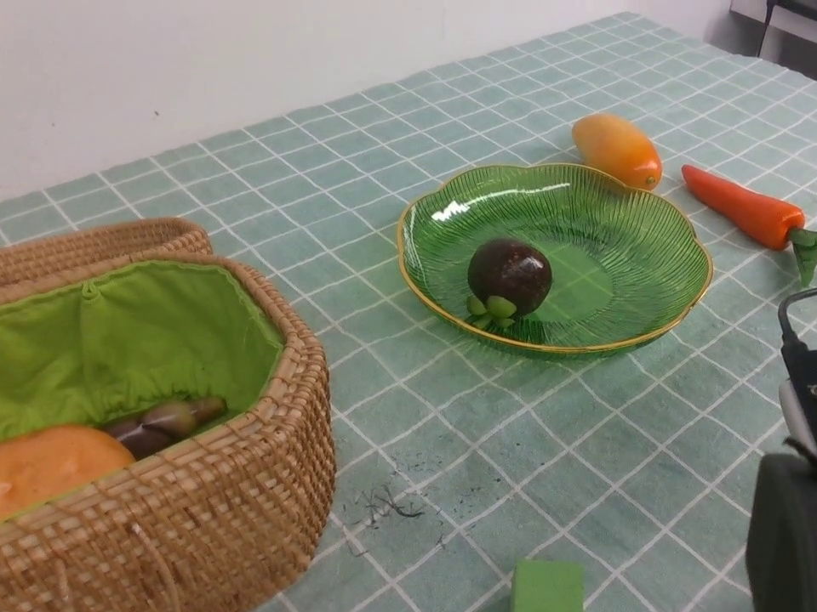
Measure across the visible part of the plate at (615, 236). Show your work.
Real span ≈ 25.1 cm
Edge pixels: (399, 265), (708, 254)
Span in pixels = √((708 − 399)² + (265 − 254)²) = 309 px
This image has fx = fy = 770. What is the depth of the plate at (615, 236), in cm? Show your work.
Distance from the camera = focal length × real span ÷ span in pixels = 770 × 25.1 ÷ 309 = 62.5 cm
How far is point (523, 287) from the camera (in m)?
0.575
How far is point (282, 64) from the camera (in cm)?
84.3
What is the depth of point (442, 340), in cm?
60.1
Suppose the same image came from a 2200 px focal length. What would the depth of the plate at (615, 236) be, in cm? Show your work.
Distance from the camera = focal length × real span ÷ span in pixels = 2200 × 25.1 ÷ 309 = 178.7 cm
